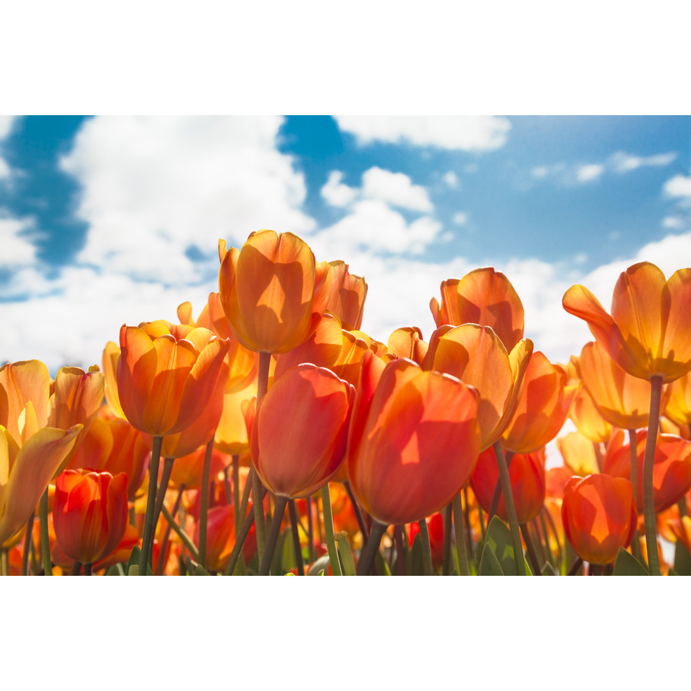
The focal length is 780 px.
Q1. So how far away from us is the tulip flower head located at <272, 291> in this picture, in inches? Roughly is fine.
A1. Approx. 16 inches.

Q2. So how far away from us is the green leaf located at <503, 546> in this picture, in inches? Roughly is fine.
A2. Approx. 19 inches.

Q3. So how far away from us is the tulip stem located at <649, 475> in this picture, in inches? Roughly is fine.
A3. Approx. 17 inches.

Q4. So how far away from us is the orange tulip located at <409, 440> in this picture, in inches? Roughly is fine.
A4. Approx. 13 inches.

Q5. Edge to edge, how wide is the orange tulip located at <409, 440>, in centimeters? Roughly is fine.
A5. Approx. 6 centimeters.

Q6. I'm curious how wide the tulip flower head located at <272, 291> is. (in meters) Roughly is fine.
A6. Approx. 0.06 meters.

